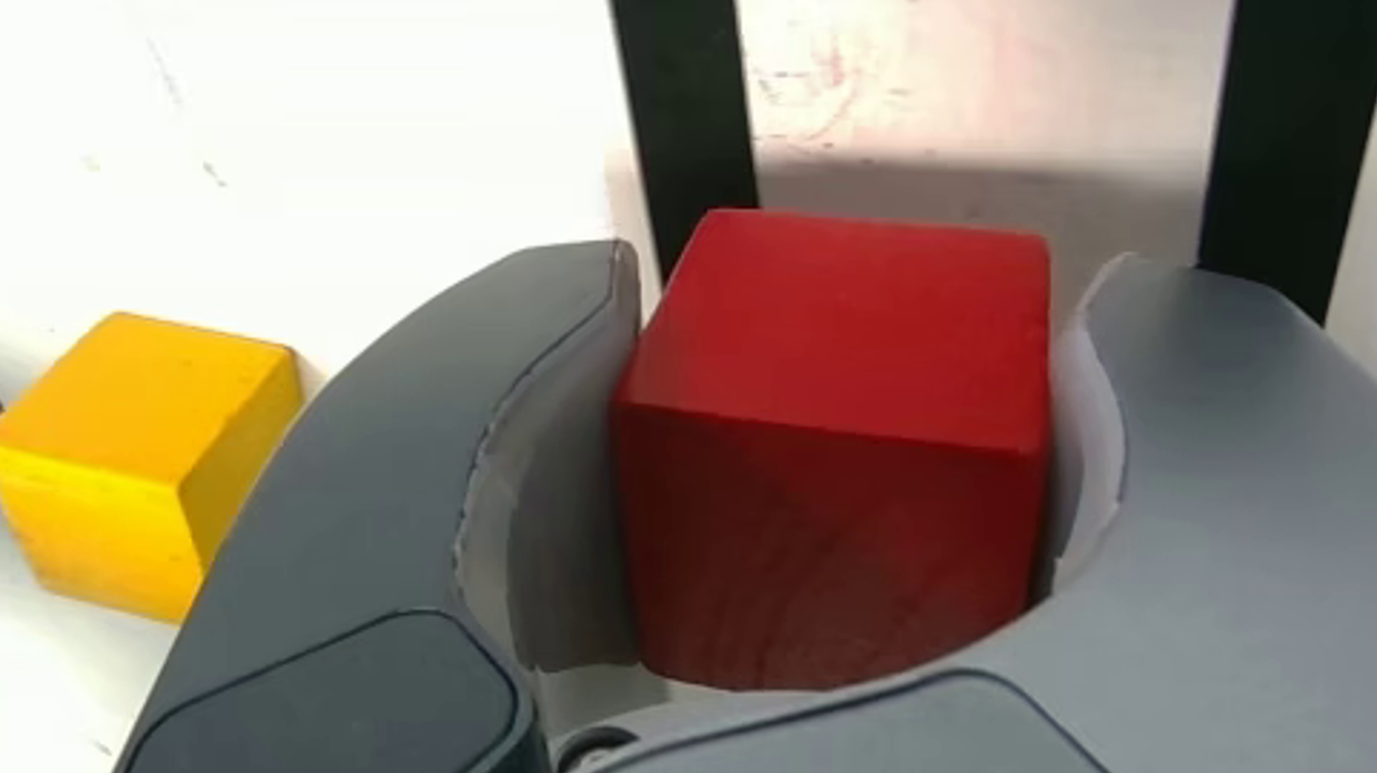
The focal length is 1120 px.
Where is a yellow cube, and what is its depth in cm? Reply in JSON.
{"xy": [138, 456], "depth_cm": 19.1}
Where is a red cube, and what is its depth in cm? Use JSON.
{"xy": [837, 436], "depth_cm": 9.9}
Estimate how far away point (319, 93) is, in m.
0.177
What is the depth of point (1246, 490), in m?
0.074
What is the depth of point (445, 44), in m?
0.166
